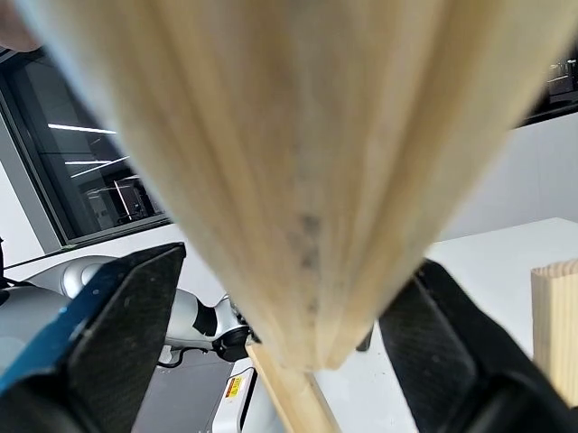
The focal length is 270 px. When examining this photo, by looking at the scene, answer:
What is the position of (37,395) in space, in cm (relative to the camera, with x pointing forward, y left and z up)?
(4.7, 4.3, -2.8)

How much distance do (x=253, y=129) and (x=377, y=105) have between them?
19 mm

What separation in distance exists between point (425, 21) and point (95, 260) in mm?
356

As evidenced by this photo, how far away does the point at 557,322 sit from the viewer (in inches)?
5.75

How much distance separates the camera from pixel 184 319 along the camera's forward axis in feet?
1.152

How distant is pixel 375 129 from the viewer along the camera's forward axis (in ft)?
0.136

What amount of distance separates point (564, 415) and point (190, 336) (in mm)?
370

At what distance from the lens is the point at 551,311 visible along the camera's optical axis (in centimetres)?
14.6

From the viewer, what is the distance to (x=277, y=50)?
4.1 cm

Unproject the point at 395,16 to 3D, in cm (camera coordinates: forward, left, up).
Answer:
(3.8, -1.5, 3.0)

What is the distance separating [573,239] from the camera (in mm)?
622

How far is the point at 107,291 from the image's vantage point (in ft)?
0.207

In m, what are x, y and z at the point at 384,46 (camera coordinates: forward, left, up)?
(0.039, -0.014, 0.026)

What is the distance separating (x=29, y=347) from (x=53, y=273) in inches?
12.19

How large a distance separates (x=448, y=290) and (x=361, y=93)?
0.160ft

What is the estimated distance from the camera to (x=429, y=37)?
0.039m

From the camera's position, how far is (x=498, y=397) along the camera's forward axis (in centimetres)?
4.7
